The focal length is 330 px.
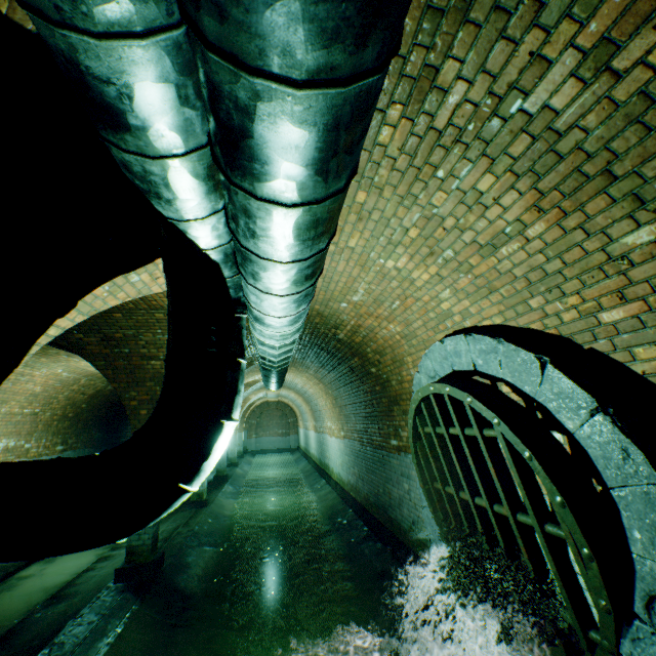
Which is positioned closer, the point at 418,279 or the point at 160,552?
the point at 418,279

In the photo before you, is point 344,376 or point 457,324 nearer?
point 457,324

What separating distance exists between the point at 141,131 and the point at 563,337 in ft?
9.71

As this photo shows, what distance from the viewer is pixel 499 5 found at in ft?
4.69

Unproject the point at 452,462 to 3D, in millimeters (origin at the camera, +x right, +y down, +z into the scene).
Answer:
(1426, 1543, 3756)

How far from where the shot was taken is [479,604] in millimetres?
3547

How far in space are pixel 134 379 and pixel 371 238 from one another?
539 centimetres

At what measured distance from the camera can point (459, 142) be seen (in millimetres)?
2047

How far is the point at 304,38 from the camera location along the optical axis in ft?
2.44

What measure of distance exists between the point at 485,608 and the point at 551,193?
4.11 metres

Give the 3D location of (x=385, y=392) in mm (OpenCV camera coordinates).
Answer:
(1145, 1266, 6484)

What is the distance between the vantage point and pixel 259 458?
26.6 m

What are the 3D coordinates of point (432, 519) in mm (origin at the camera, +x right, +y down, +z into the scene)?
(1411, 2593, 4449)

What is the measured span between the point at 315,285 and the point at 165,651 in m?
5.30

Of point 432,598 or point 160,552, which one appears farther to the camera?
point 160,552

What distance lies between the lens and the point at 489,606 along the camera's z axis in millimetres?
3459

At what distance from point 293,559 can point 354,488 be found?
2.90 meters

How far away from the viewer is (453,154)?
6.98ft

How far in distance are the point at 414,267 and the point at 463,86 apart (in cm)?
173

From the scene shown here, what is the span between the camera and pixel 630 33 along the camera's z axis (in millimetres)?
1332

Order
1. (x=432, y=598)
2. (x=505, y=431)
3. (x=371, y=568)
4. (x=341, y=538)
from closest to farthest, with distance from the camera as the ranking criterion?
(x=505, y=431)
(x=432, y=598)
(x=371, y=568)
(x=341, y=538)

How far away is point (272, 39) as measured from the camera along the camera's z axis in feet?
2.48

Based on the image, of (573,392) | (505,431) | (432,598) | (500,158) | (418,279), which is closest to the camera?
(500,158)
